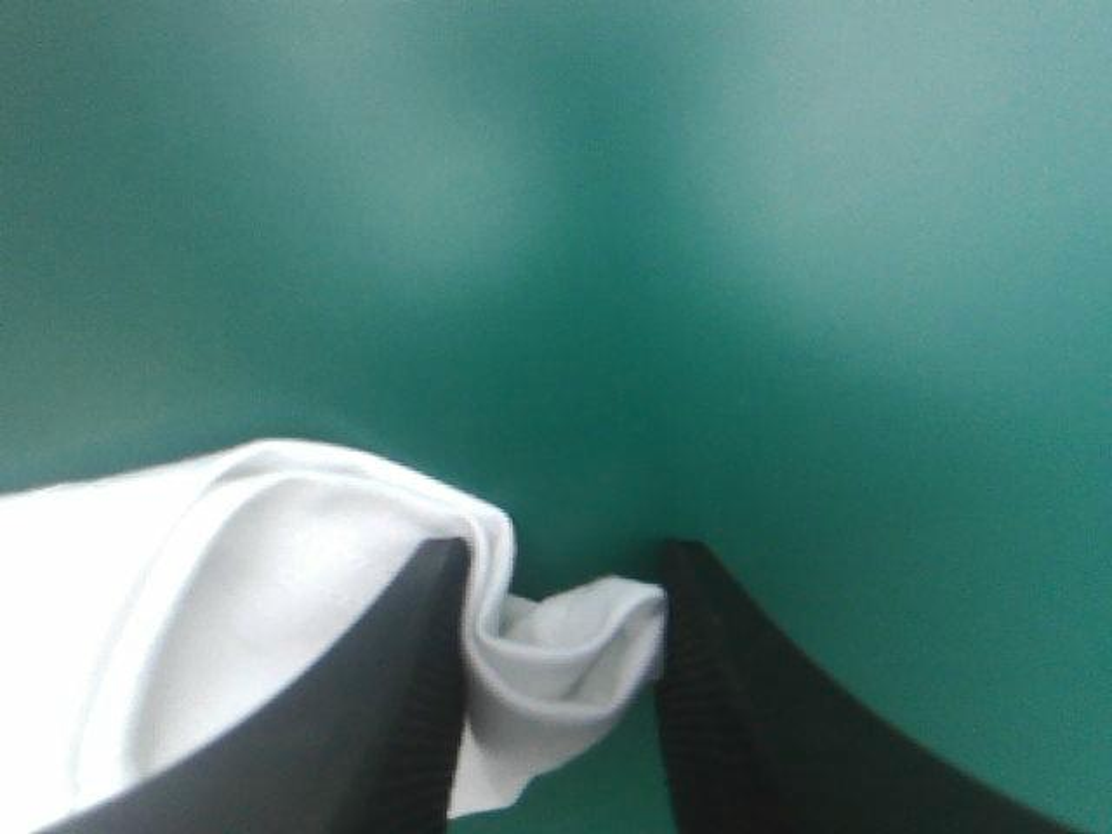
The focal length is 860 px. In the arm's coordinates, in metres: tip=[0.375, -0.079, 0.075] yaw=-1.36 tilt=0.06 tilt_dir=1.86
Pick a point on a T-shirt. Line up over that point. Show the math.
T-shirt: pixel (226, 591)
Spot straight below the gripper: (563, 602)
Offset right in the image ≈ -0.043 m
Offset up in the image ≈ 0.007 m
Image right, in the arm's axes = (cos(yaw), sin(yaw)) = (cos(-1.36), sin(-1.36)) = (0.209, -0.978)
Image up, in the arm's axes = (-sin(yaw), cos(yaw)) = (0.978, 0.209)
Move = offset right × image right + offset up × image up = -0.043 × (0.209, -0.978) + 0.007 × (0.978, 0.209) = (-0.002, 0.044) m
New position = tip + move = (0.375, -0.079) + (-0.002, 0.044) = (0.373, -0.035) m
Distance to move = √((-0.002)² + 0.044²) = 0.044 m
Already lined up (within 0.02 m)? 0.044 ≥ 0.02, so no
